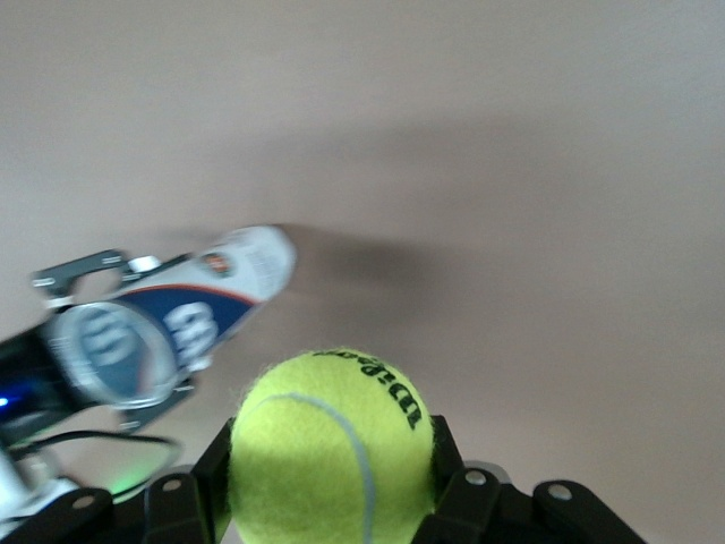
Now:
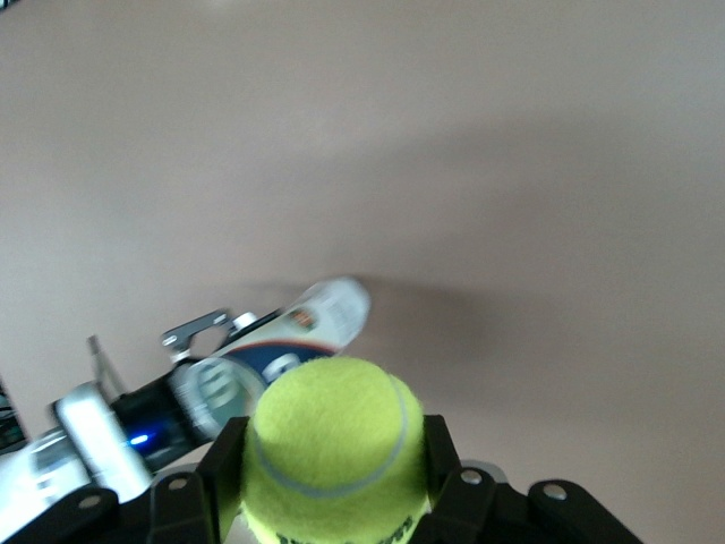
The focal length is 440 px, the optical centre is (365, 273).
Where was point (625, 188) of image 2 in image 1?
[579, 134]
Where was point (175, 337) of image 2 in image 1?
[51, 279]
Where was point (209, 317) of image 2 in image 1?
[96, 257]
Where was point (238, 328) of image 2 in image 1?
[136, 271]
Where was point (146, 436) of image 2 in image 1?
[6, 400]
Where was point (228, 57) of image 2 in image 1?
out of view
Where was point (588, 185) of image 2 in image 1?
[541, 129]
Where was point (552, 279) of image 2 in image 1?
[495, 232]
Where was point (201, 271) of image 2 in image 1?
[100, 215]
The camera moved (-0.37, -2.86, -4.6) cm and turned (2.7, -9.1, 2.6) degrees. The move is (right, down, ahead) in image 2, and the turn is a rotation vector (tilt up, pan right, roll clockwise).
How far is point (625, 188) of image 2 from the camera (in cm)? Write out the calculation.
In image 1: (579, 134)
Lens distortion: small
With the camera's turn undone = (579, 134) rotated by (-2.7, 9.1, -2.6) degrees = (662, 132)
Parallax in y = 132 − 188 = -56 px
Pixels from centre = 132 − 273 = -141 px
Depth = (focal length × move down − pixels from centre × move ahead) / parallax = (440 × (-2.86) − (-141) × (-4.6)) / (-56) = (-1258.4 − 648.6) / (-56) = -1907 / (-56) = 34.1 cm
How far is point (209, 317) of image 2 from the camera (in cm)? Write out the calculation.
In image 1: (96, 257)
Lens distortion: small
With the camera's turn undone = (96, 257) rotated by (-2.7, 9.1, -2.6) degrees = (184, 288)
Parallax in y = 288 − 317 = -29 px
Pixels from centre = 288 − 273 = 15 px
Depth = (focal length × move down − pixels from centre × move ahead) / parallax = (440 × (-2.86) − 15 × (-4.6)) / (-29) = (-1258.4 − (-69)) / (-29) = -1189.4 / (-29) = 41.0 cm
